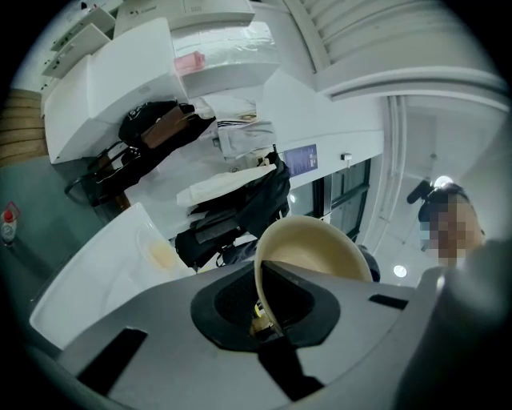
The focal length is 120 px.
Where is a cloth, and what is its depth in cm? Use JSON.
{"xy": [221, 184], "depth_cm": 66.5}
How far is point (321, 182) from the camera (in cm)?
188.7
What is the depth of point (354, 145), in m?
1.50
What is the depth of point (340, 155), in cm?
144.6
